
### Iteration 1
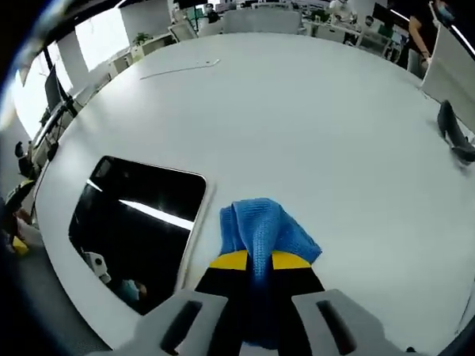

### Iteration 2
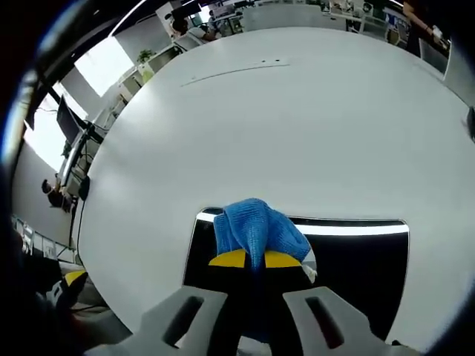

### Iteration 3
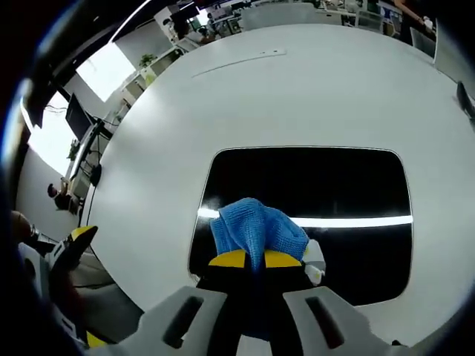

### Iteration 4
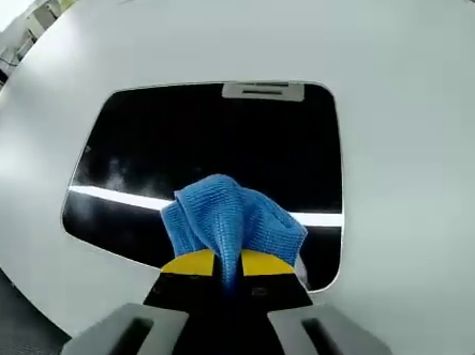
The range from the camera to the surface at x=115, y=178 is 7 inches.
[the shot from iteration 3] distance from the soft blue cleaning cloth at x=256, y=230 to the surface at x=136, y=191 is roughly 10 inches
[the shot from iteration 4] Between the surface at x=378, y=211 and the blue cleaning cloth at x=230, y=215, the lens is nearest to the blue cleaning cloth at x=230, y=215.
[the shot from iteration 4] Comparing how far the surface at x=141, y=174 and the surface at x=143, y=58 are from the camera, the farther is the surface at x=143, y=58.
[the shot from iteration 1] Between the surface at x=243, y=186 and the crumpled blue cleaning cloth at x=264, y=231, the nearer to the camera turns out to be the crumpled blue cleaning cloth at x=264, y=231.
